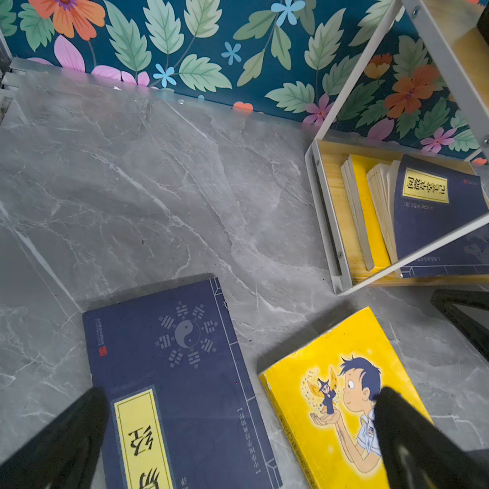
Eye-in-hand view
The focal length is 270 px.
(1) With pixel x increasing to the right, is the image centre's x minus the yellow cartoon book located at (322, 386)'s x-coordinate negative or positive?
Solution: negative
(2) Picture this frame reflected across its horizontal center line. On which side of the yellow cartoon book located at (322, 386), left or right, does the navy book located at (186, 437) land?
Solution: left
(3) Which sideways error, right or left from the camera's view, does the gripper have when the navy book located at (186, 437) is the reference?
Solution: right
